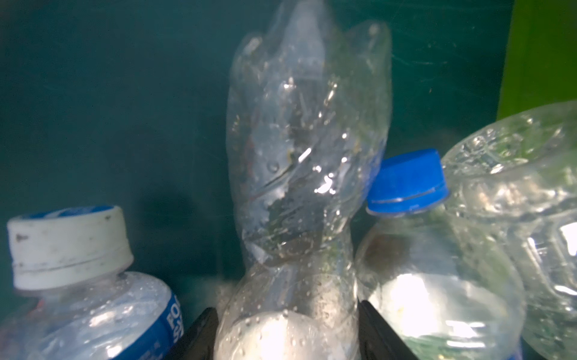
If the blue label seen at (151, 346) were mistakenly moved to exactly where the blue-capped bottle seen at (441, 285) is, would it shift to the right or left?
right
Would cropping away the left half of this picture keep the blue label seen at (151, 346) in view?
no
